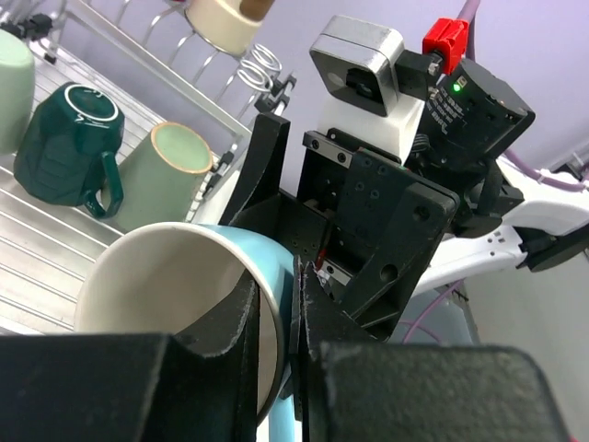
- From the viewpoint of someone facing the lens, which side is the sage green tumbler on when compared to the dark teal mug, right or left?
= left
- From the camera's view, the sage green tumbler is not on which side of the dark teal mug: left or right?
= left
